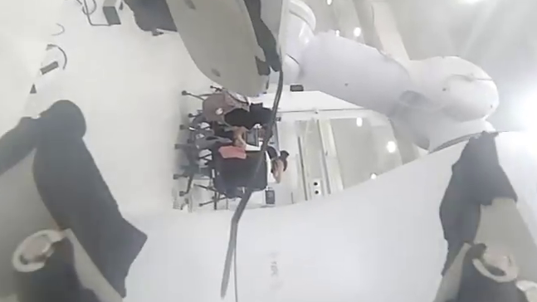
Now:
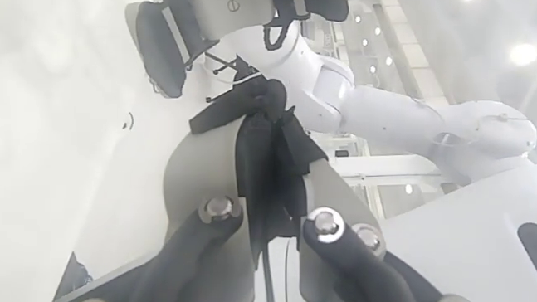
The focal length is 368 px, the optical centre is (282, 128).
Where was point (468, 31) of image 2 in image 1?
out of view
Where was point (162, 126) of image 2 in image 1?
[101, 64]
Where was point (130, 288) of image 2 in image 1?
moved
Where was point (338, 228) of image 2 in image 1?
moved
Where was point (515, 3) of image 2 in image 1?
out of view
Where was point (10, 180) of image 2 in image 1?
out of view
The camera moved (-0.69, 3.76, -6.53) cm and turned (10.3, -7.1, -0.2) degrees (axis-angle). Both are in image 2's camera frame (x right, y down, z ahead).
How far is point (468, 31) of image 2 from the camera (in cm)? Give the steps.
Match in image 1: out of view, so can't triangulate
Estimated depth ≈ 523.7 cm
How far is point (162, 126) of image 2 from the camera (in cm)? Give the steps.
Match in image 1: (101, 64)
Lens distortion: small
With the camera's turn undone = (101, 64) rotated by (-10.3, 7.1, 0.2) degrees = (157, 132)
Parallax in y = 132 - 126 = 6 px, too small to triangulate
Estimated depth ≈ 243.4 cm
